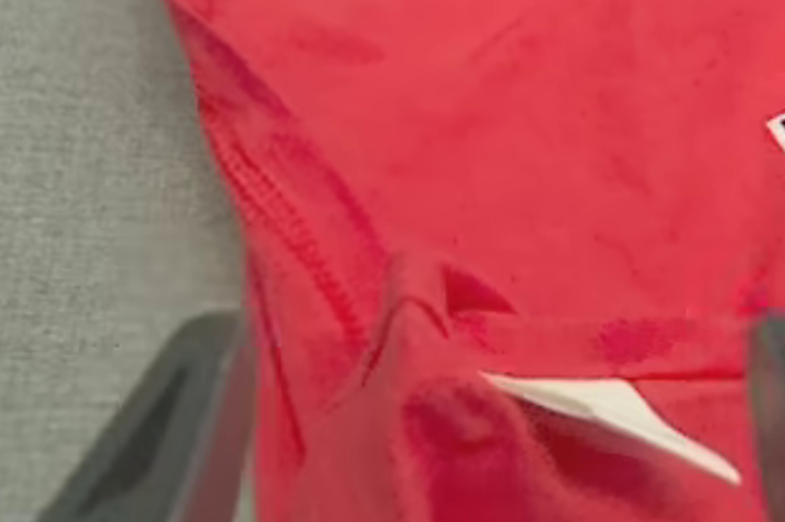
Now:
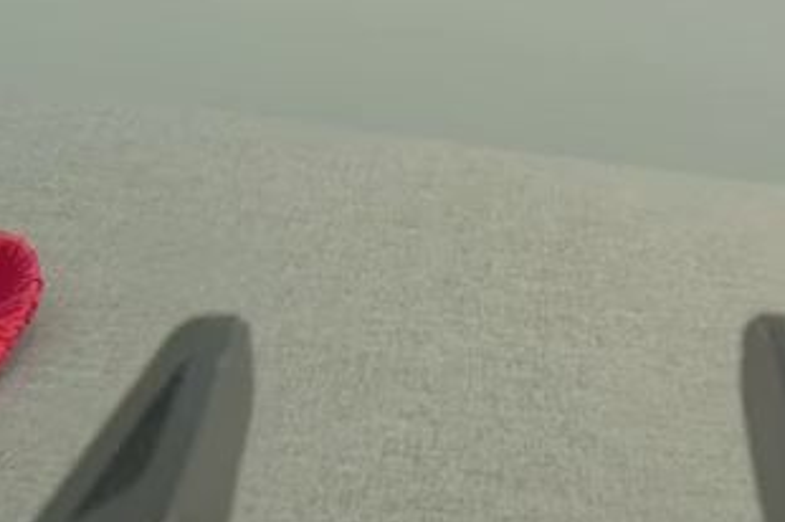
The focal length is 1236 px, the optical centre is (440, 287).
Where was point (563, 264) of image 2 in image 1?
out of view
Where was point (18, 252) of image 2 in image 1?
out of view
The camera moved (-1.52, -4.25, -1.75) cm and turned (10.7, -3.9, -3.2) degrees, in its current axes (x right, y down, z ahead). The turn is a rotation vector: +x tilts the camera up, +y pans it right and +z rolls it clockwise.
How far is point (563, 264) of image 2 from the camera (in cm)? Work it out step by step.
In image 1: out of view, so can't triangulate
Depth by eye ≈ 38.6 cm
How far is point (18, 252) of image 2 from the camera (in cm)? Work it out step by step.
In image 1: out of view, so can't triangulate
Depth by eye ≈ 31.8 cm
